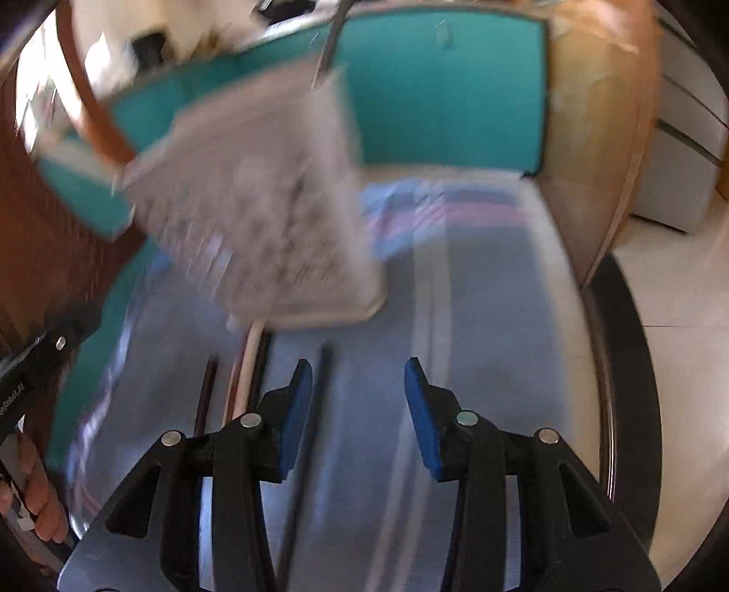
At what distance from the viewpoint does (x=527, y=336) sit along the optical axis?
0.493ft

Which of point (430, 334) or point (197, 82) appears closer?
point (430, 334)

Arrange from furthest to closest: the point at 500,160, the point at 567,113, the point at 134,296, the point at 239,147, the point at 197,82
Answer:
the point at 500,160 → the point at 197,82 → the point at 567,113 → the point at 134,296 → the point at 239,147

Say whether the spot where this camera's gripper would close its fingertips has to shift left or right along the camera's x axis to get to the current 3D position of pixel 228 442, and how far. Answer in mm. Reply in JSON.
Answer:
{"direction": "left", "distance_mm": 38}

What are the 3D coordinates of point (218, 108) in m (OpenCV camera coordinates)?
(-0.094, -0.125, 0.138)

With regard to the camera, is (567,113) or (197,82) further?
(197,82)

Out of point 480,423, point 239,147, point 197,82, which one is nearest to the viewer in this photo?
point 480,423

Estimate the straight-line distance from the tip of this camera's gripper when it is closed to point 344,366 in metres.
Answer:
0.05

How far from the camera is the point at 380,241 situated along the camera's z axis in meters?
0.23

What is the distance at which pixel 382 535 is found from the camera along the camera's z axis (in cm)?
10.5

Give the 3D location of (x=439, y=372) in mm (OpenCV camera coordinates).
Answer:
(47, 45, 156)

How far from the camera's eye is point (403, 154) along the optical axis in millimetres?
1095

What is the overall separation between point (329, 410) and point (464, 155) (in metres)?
1.18

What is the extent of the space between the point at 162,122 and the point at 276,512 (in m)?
1.04

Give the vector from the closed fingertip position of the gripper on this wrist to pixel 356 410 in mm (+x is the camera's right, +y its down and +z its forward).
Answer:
(-4, 31, 27)

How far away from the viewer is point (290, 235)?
13.6 centimetres

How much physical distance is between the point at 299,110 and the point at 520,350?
0.17 metres

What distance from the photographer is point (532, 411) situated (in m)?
0.12

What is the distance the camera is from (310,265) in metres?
0.15

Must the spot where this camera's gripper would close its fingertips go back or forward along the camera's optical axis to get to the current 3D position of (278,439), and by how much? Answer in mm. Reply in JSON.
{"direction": "back", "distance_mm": 58}

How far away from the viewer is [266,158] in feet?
0.33

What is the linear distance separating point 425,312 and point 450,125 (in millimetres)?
1065

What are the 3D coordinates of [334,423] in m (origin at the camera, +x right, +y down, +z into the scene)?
(-0.015, 0.075, 0.153)

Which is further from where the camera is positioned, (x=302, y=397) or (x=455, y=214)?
(x=455, y=214)

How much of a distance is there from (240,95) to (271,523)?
0.853 ft

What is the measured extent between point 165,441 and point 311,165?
116mm

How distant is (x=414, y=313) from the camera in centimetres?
18.5
